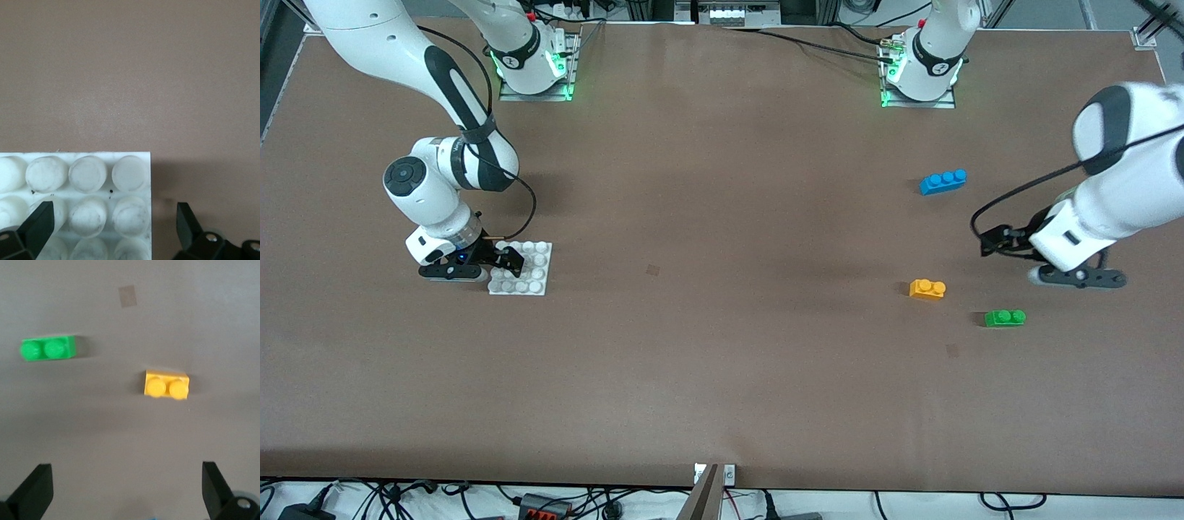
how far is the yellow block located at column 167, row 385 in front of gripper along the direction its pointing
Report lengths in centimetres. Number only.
20.3
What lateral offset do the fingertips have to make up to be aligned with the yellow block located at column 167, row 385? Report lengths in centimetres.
right 4.2
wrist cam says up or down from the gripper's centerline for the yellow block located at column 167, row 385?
up
